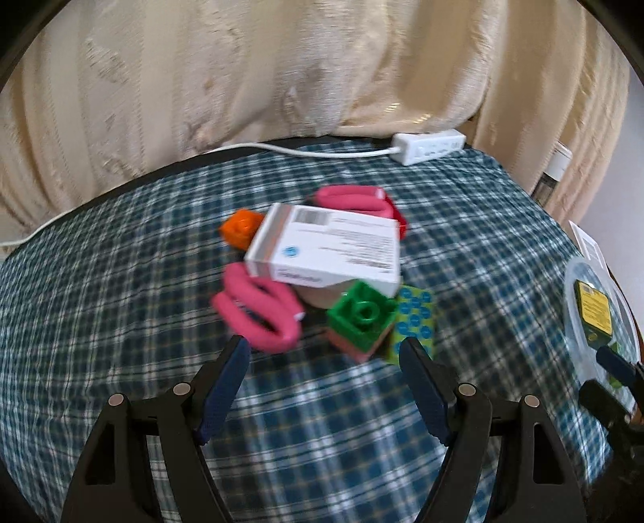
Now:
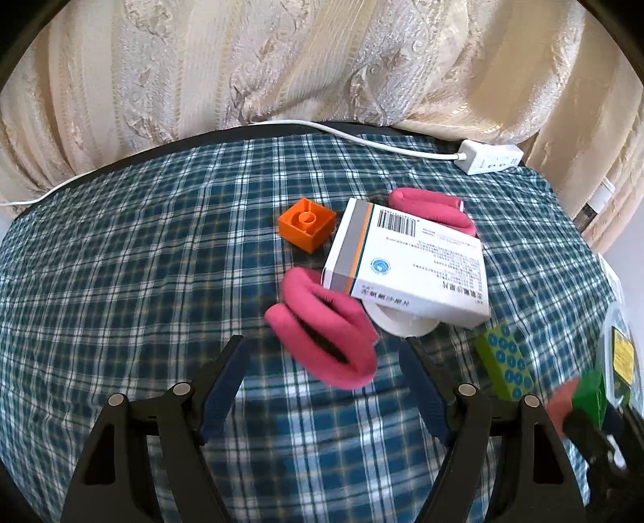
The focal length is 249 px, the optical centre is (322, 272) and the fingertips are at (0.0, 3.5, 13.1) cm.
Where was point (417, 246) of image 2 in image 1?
[326, 232]
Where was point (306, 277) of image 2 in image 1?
[241, 269]
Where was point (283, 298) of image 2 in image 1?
[224, 288]
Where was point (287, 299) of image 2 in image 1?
[226, 288]
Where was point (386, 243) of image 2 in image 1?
[298, 233]
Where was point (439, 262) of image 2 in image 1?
[346, 243]
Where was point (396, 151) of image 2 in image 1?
[331, 157]
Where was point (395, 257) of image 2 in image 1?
[304, 243]
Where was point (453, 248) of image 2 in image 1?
[363, 230]
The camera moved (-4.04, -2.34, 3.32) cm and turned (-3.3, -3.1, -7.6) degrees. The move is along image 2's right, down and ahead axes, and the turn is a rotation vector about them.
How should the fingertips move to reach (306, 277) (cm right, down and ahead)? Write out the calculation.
Match in image 1: (241, 269)
Lens distortion: too large to triangulate
Depth by eye: about 15.2 cm
Right of the camera = (x - centre x) * depth / focal length = (306 - 322) * 15.2 / 249 = -1.0 cm
Down from the camera = (y - centre y) * depth / focal length = (277 - 272) * 15.2 / 249 = 0.3 cm
From the fingertips = (right, down, depth) - fingertips = (-1.0, 0.3, 15.2) - (0.0, 3.5, 13.1) = (-1.0, -3.2, 2.1) cm
Between the fingers? no
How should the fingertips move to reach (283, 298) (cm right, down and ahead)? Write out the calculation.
Match in image 1: (224, 288)
Lens distortion: too large to triangulate
Depth by eye: about 15.0 cm
Right of the camera = (x - centre x) * depth / focal length = (283 - 322) * 15.0 / 249 = -2.3 cm
Down from the camera = (y - centre y) * depth / focal length = (298 - 272) * 15.0 / 249 = 1.6 cm
From the fingertips = (right, down, depth) - fingertips = (-2.3, 1.6, 15.0) - (0.0, 3.5, 13.1) = (-2.3, -1.9, 1.9) cm
Between the fingers? no
